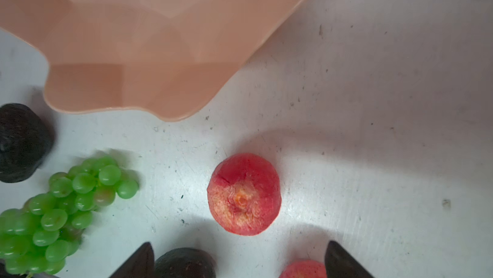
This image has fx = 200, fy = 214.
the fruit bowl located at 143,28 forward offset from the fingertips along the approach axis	14 centimetres
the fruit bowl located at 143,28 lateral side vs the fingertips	left
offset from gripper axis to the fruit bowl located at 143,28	left 8 centimetres / up 9 centimetres
